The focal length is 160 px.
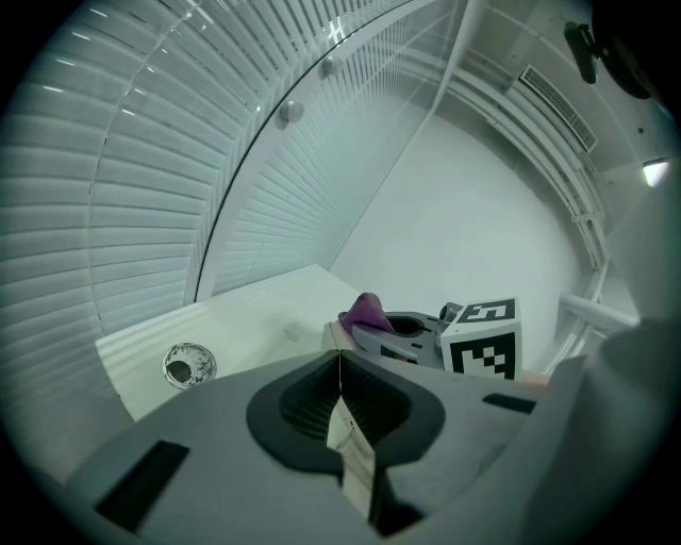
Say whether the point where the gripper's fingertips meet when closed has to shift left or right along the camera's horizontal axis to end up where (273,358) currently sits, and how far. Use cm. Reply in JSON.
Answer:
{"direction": "left", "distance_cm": 11.7}

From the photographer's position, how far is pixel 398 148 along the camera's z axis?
0.979 m

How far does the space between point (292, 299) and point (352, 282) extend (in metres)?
0.952

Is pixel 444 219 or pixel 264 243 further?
pixel 444 219

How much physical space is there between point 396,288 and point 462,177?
1155 millimetres

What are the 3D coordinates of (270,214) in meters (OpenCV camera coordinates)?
(-0.161, -0.130, 0.340)

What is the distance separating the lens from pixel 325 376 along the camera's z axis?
0.286 feet

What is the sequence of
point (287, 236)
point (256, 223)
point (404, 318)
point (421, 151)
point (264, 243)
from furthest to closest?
point (421, 151) > point (287, 236) > point (264, 243) > point (256, 223) > point (404, 318)

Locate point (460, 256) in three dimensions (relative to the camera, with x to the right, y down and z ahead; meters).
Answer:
(1.002, -0.130, 1.174)

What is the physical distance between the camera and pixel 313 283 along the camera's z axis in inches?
23.24

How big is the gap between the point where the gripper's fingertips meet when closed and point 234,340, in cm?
21.2

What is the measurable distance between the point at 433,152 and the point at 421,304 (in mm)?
1338

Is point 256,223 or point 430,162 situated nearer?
point 256,223

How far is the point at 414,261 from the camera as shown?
123.8 cm

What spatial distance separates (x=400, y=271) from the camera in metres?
1.267

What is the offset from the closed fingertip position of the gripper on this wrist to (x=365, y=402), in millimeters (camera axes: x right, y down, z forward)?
(6, 25, -31)

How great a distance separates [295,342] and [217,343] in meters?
0.139

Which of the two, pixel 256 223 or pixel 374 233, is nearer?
pixel 256 223

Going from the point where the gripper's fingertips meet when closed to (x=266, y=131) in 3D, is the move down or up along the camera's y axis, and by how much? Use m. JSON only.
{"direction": "up", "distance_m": 0.238}

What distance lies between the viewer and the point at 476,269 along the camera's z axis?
3.847 feet

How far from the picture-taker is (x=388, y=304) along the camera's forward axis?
4.329ft

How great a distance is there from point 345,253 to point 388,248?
357 mm

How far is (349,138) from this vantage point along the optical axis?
41.1 centimetres

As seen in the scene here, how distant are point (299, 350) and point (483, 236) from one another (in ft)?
5.375

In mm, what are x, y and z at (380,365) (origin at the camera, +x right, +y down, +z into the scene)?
(23, 55, 85)

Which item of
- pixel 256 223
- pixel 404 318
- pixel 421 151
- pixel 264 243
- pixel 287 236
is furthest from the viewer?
pixel 421 151

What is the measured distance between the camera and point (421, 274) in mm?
1242
